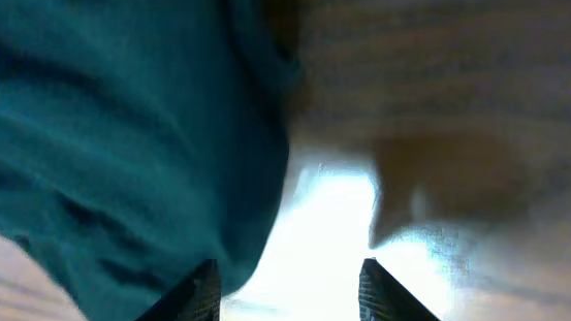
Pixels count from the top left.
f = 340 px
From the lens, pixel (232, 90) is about 8.6 centimeters away.
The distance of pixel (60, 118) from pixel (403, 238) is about 10.7 centimeters.
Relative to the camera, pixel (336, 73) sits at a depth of 8.4 centimeters.
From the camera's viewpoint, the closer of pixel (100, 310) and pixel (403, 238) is pixel (403, 238).
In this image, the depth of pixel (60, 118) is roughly 9.9 centimeters.
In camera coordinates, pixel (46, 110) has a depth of 9.9 centimeters.
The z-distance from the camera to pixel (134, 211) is 11.0 centimeters.
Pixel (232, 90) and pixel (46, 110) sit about 5.9 centimeters from each other.
